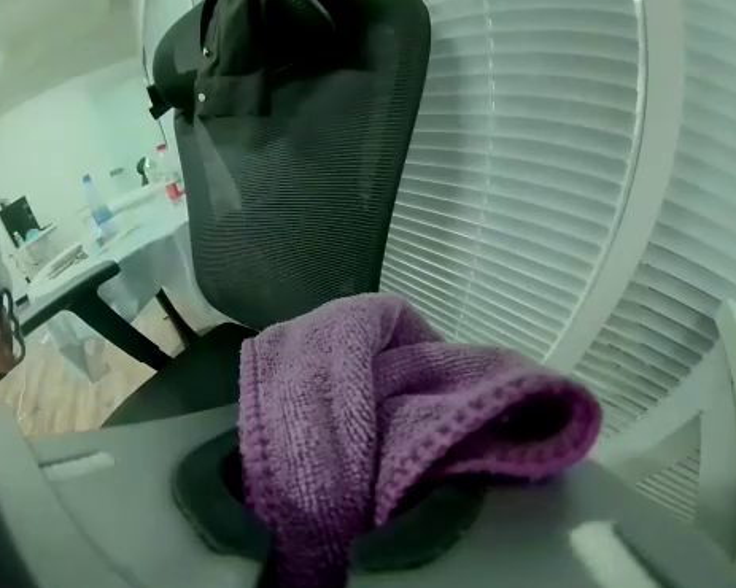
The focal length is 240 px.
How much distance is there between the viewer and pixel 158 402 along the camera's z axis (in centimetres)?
38.5

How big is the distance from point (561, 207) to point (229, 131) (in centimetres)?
47.8

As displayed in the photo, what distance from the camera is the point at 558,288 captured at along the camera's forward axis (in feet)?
0.880

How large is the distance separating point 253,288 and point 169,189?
64.2 centimetres

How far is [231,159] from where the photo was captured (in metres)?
0.319

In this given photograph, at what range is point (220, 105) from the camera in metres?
0.224

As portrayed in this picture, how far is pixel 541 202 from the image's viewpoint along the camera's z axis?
235 mm

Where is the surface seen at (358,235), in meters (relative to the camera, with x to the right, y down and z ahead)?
(-0.011, -0.071, 0.287)

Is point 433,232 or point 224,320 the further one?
point 224,320

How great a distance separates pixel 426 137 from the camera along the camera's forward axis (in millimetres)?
287

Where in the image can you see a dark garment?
[263, 16]

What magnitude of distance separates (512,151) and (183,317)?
1278 millimetres

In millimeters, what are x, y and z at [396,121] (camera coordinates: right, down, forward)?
(34, -182, 219)

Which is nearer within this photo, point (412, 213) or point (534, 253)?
point (534, 253)

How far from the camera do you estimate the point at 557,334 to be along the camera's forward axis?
0.296 metres

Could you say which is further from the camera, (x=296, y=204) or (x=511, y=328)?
(x=511, y=328)

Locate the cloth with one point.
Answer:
(375, 413)

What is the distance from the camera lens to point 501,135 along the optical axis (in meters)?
0.225

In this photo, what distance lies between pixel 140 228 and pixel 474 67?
3.090 feet
